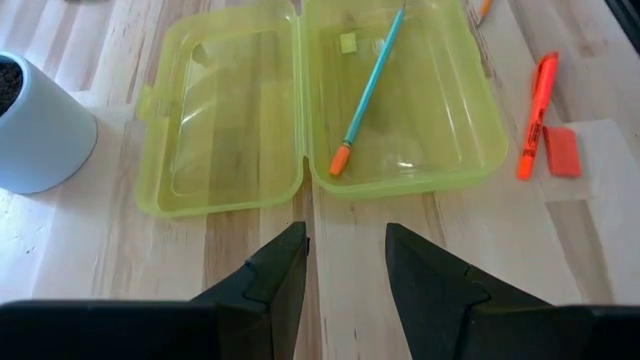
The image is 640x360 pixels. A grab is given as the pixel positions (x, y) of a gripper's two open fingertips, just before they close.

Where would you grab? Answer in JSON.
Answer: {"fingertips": [[510, 111], [557, 130]]}

